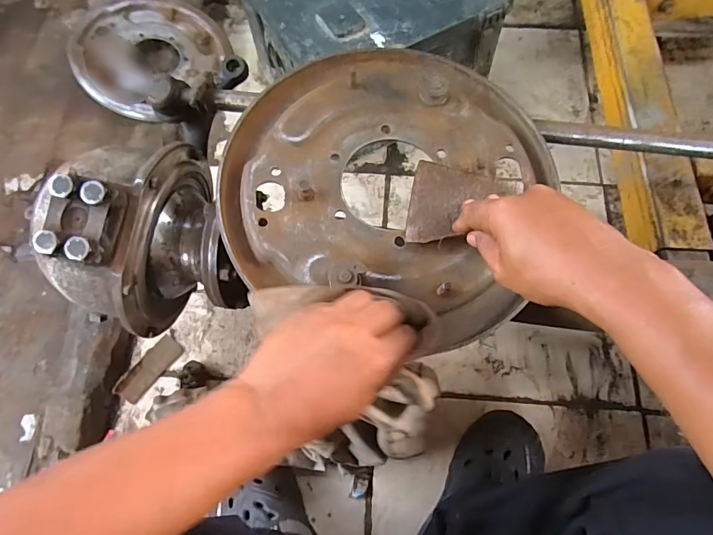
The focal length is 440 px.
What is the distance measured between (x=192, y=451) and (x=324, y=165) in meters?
0.256

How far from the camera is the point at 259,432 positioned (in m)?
0.251

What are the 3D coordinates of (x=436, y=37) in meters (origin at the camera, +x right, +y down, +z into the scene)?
(0.123, -0.351, 0.663)

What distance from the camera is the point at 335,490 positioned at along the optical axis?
62.7cm

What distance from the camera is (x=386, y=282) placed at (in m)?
0.363

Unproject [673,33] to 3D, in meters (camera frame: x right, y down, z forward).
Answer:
(0.664, -0.489, 0.897)

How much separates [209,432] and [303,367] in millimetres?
62

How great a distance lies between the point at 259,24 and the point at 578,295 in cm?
74.6

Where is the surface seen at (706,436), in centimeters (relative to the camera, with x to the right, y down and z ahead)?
(17.7, 8.6, 21.6)

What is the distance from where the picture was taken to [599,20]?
2.443 ft

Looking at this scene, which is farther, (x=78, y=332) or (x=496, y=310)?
(x=78, y=332)

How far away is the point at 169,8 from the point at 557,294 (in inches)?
38.40

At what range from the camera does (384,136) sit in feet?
1.338

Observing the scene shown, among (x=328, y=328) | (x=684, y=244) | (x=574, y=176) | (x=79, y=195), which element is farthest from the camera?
(x=574, y=176)

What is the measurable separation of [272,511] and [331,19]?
699 mm

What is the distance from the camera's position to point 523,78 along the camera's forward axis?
87.8cm

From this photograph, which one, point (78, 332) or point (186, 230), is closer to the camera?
point (186, 230)

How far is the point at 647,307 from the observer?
22.9 centimetres

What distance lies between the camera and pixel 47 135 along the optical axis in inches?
33.96

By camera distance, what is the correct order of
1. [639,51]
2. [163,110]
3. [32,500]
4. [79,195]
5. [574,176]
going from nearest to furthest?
1. [32,500]
2. [79,195]
3. [163,110]
4. [639,51]
5. [574,176]

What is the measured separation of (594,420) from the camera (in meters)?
0.642

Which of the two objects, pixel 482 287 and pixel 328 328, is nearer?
pixel 328 328

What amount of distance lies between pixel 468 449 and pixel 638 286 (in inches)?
17.16
